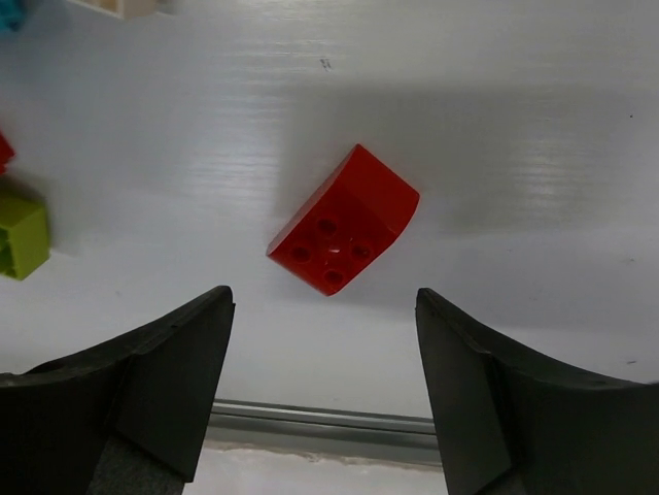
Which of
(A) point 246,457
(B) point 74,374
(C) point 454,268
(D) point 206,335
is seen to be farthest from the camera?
(A) point 246,457

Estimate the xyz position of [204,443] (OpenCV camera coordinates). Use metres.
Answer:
(-0.093, 0.138, 0.278)

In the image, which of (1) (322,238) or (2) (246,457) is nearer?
(1) (322,238)

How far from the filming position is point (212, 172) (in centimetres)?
16.4

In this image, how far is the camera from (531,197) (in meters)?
0.15

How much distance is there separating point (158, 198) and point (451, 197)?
0.12m

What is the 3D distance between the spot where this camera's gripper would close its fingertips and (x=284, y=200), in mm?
44

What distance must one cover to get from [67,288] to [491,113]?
0.22 metres

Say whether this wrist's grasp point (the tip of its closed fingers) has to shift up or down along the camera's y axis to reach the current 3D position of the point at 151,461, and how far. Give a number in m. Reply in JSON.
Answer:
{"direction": "down", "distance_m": 0.028}

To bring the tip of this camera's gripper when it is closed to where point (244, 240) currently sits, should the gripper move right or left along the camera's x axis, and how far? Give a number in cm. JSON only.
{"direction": "left", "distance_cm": 3.6}

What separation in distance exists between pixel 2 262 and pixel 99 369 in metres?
0.15

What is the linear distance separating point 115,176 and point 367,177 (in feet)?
0.36

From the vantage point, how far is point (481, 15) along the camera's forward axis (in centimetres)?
12.0

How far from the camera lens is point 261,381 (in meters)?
0.24

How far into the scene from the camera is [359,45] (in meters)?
0.13

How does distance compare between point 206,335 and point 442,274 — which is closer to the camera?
point 206,335

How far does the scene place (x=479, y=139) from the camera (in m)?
0.14

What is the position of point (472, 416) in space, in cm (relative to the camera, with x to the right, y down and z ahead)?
(2.8, 3.6, 8.5)

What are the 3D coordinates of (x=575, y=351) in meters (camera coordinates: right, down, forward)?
(0.113, 0.051, 0.191)

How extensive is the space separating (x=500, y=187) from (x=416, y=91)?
48 mm

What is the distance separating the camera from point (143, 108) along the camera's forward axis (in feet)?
0.50

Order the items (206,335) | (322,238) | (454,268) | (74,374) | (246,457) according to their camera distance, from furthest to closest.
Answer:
(246,457) → (454,268) → (322,238) → (206,335) → (74,374)

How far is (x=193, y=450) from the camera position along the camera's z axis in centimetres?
11.0

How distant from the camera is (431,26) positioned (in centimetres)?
12.4

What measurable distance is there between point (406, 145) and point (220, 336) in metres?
0.09

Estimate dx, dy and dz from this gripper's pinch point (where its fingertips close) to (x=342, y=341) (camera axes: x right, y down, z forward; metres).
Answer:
(0.008, 0.031, 0.061)
